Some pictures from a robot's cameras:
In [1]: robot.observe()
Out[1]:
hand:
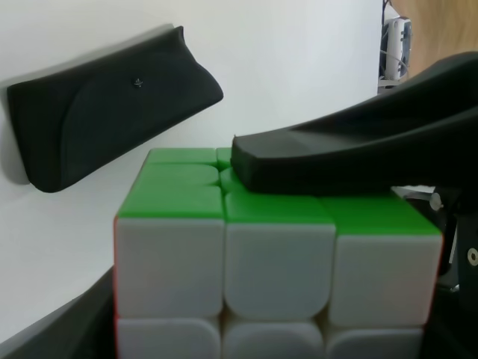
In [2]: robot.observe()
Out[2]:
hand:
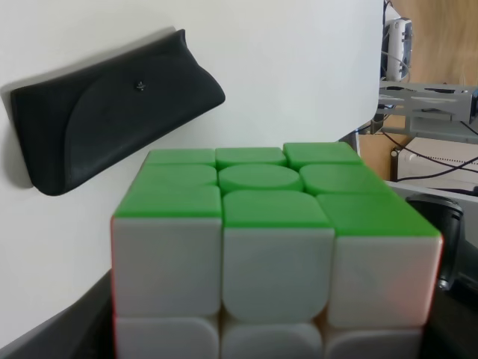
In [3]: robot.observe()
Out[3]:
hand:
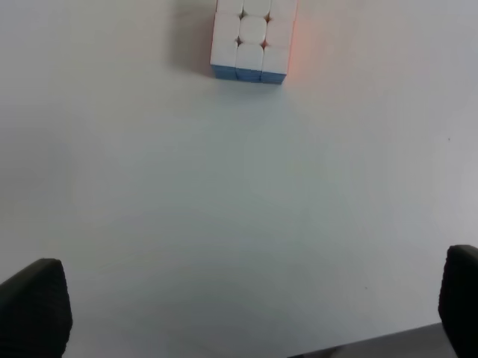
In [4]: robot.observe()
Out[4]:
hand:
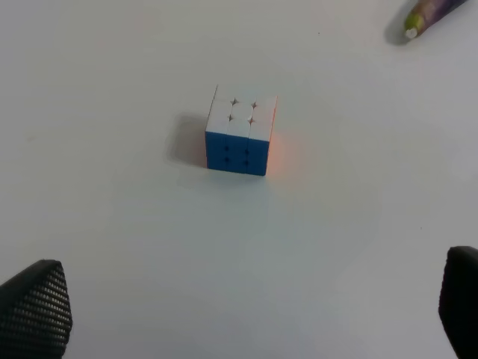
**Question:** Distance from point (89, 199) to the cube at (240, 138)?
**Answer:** 14.6 cm.

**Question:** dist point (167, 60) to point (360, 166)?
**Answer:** 23.5 cm.

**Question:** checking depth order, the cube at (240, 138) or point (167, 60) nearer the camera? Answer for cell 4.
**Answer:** The cube at (240, 138).

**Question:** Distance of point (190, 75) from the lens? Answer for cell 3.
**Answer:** 37.6 cm.

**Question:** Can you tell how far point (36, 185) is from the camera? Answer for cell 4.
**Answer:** 41.0 cm.

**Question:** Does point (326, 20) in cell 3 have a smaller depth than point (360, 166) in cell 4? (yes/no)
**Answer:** Yes.

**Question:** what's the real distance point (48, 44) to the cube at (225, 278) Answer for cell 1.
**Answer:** 28.1 cm.

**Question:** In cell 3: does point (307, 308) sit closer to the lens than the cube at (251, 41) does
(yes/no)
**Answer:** No.

